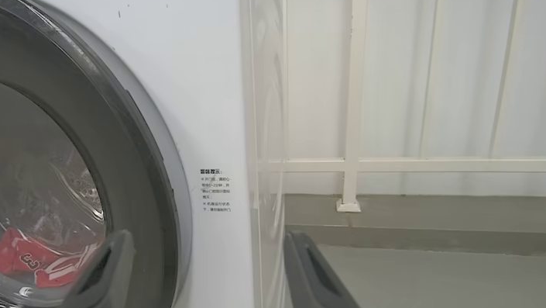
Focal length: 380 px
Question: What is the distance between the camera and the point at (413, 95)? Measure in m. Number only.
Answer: 1.348

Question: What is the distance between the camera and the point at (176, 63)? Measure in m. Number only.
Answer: 0.350

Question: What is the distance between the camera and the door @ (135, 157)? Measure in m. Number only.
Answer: 0.320

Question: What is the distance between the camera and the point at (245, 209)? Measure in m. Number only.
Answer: 0.380

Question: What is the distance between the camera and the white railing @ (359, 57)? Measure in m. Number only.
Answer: 1.290

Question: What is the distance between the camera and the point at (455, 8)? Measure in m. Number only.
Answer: 1.278

